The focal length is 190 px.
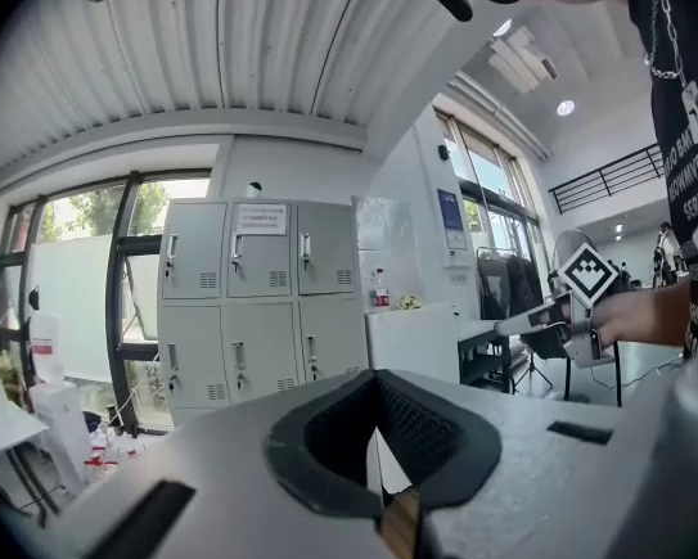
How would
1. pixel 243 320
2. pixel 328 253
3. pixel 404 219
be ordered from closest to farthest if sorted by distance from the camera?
pixel 243 320, pixel 328 253, pixel 404 219

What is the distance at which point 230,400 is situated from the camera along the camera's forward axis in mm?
673

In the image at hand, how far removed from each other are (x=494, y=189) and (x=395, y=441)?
423.9 cm

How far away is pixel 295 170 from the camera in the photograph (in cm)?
139.0

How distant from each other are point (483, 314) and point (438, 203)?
50.58 inches

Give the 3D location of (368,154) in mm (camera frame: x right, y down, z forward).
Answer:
(158, -1168, 1620)

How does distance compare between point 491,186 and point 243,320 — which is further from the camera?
point 491,186

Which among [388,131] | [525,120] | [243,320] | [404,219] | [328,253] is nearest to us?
[243,320]

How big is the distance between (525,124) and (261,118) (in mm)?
5710

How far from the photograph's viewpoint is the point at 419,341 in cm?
90.8

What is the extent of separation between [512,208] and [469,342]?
3.567 m

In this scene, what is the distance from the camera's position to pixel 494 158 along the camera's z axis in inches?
128.71

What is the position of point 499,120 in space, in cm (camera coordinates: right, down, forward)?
(335.0, -372.4, 288.8)

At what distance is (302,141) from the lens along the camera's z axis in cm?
145.4

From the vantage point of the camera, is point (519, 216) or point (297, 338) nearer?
point (297, 338)

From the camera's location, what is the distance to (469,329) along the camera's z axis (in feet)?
4.181

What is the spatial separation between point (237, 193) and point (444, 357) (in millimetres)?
1697

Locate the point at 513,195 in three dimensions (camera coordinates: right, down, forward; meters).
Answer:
(3.613, -1.884, 3.216)

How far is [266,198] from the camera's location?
2.782ft

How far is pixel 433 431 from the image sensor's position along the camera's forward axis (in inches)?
2.30

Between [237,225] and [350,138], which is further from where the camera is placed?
[350,138]

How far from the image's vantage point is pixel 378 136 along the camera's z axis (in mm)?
1420

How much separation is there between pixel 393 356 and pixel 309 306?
451mm
